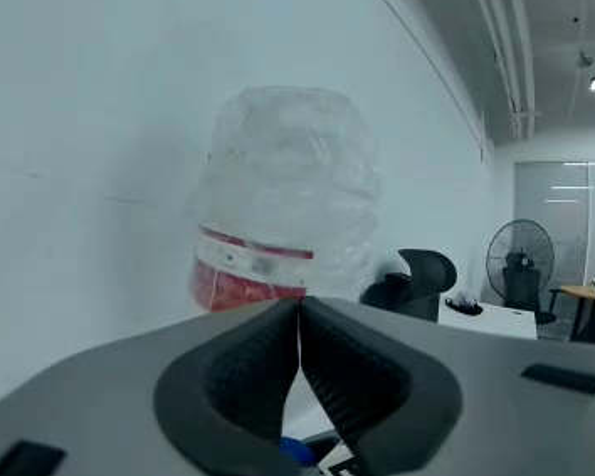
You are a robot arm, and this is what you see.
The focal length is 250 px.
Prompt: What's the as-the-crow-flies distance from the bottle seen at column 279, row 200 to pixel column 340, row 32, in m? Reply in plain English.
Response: distance from the bottle seen at column 279, row 200 to pixel column 340, row 32 is roughly 0.657 metres

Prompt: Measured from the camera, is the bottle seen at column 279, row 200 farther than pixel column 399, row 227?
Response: no

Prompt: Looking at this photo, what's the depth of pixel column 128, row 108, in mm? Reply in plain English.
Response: From the viewpoint of this photo, pixel column 128, row 108 is 306 millimetres away.

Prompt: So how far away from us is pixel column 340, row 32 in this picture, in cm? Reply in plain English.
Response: The z-distance from the camera to pixel column 340, row 32 is 57.5 centimetres.

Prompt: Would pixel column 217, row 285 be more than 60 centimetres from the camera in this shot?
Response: no

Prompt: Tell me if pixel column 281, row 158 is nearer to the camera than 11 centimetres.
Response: no

